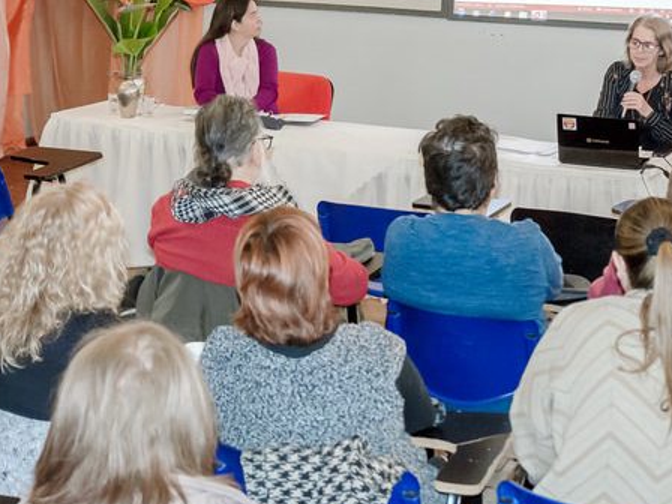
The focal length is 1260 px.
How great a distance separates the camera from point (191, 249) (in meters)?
3.51

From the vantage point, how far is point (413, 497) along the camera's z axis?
7.47 feet

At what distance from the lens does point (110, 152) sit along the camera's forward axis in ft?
18.9

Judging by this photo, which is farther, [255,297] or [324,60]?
[324,60]

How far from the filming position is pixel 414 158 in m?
5.19

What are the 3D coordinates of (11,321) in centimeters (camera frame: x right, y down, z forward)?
(-65, 14, 249)

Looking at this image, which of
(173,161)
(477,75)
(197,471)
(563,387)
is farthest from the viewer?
(477,75)

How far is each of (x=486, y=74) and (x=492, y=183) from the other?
13.0 feet

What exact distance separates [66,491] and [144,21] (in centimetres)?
487

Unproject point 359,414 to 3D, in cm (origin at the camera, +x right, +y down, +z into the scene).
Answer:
(4, 30, 231)

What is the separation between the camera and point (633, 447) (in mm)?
2252

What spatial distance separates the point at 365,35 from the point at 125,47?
6.55 ft

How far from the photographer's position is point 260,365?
232 centimetres

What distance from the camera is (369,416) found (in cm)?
232

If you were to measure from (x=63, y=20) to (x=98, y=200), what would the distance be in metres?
6.42

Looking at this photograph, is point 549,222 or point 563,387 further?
point 549,222

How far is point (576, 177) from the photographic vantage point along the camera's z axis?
15.8 feet

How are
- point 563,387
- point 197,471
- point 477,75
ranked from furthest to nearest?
point 477,75
point 563,387
point 197,471

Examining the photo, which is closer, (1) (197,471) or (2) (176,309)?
(1) (197,471)

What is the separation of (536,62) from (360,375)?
5.05m

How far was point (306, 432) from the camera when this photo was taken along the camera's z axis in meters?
2.28

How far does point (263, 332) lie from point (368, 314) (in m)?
3.15

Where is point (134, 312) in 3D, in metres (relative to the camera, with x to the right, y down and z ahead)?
(-0.44, 0.13, 2.76)
